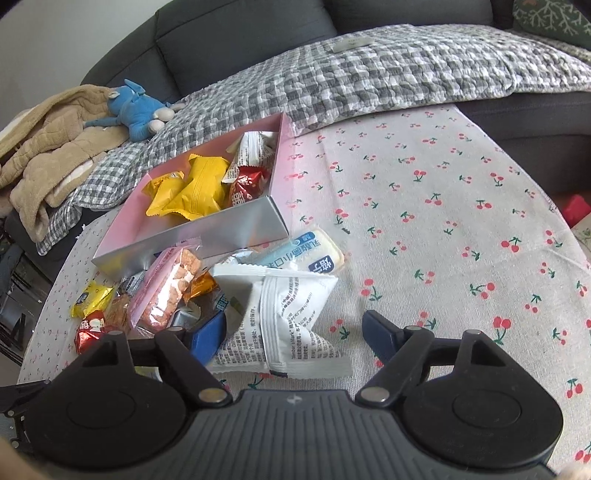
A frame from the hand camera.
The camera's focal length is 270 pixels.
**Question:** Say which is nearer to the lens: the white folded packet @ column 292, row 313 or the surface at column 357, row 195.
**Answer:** the white folded packet @ column 292, row 313

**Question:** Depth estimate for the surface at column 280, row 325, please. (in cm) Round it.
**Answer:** approx. 12 cm

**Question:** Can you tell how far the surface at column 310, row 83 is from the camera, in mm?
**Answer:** approx. 340 mm

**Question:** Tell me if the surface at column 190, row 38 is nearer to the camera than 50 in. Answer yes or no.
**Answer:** yes

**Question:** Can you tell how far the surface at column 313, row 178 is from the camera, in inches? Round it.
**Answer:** approx. 11 in

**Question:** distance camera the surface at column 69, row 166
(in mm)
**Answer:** approx. 586 mm

